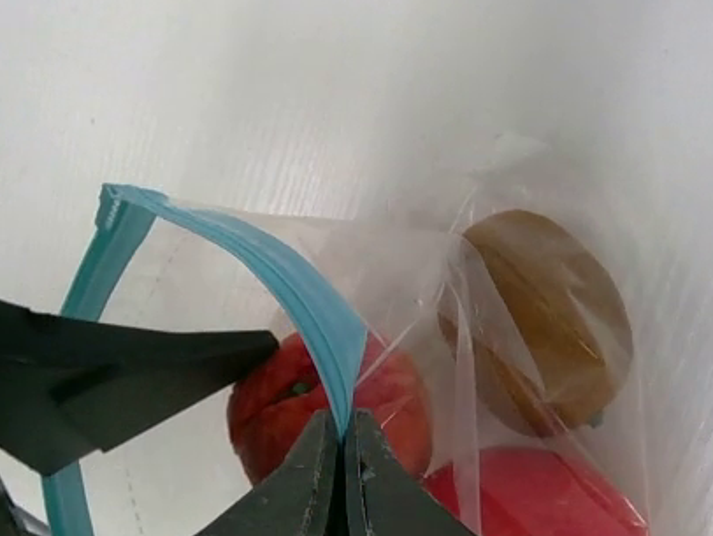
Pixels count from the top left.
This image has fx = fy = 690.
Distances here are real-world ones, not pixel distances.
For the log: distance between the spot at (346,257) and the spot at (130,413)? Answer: They're about 10.6cm apart.
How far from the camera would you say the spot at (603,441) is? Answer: Approximately 22.7cm.
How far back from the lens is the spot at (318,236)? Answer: The spot at (318,236) sits about 27.0cm away.
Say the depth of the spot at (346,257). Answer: Somewhere near 26.2cm.
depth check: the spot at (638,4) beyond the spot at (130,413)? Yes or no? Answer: yes
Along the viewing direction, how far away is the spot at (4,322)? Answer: Depth: 14.1cm.
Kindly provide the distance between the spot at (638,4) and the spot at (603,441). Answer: I'd say 14.4cm.
